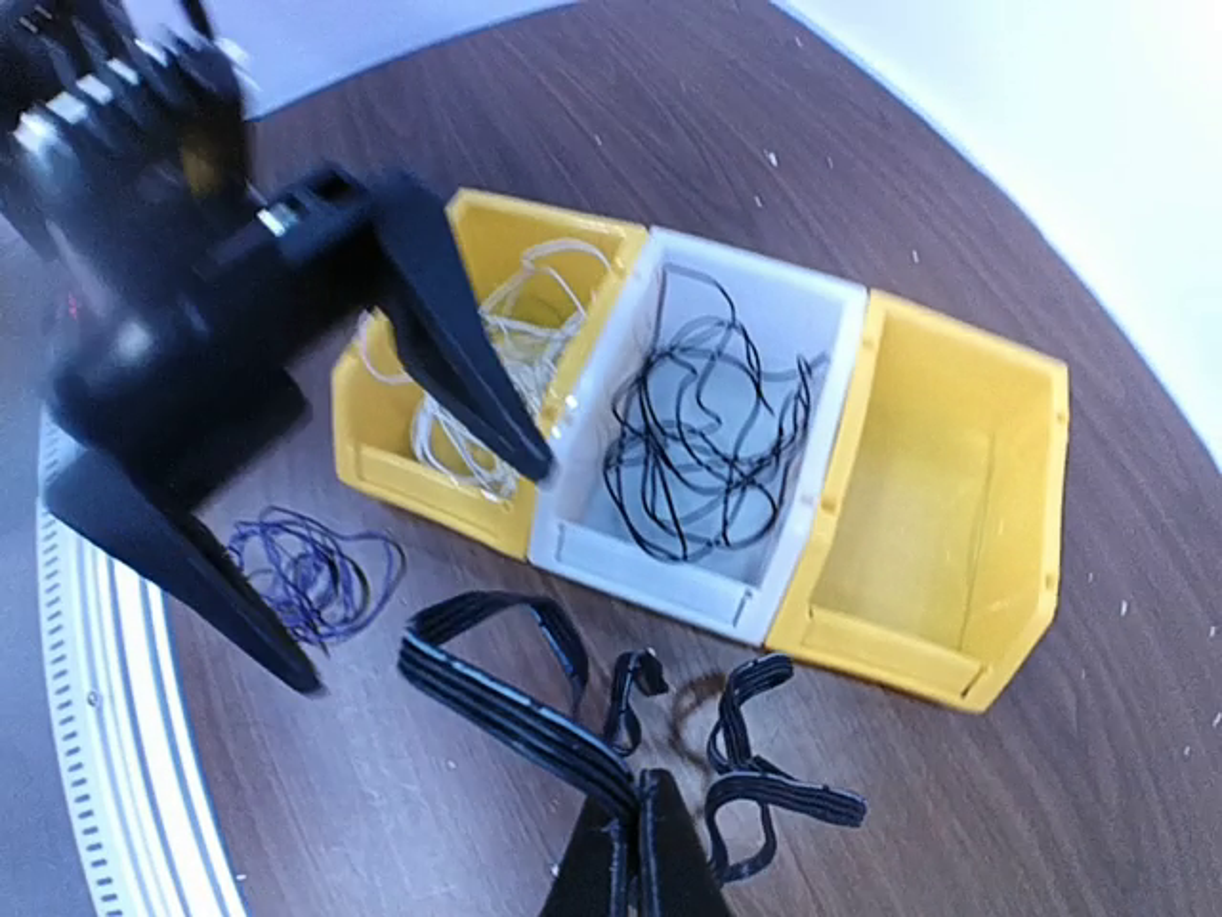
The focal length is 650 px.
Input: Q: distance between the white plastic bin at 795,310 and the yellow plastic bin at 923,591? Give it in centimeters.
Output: 16.8 centimeters
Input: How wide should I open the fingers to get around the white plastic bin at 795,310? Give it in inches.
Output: 4.7 inches
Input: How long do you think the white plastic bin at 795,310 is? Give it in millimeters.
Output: 186 millimeters
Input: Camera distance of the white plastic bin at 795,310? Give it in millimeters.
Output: 333 millimeters
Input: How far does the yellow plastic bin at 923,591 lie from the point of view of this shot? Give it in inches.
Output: 12.7 inches
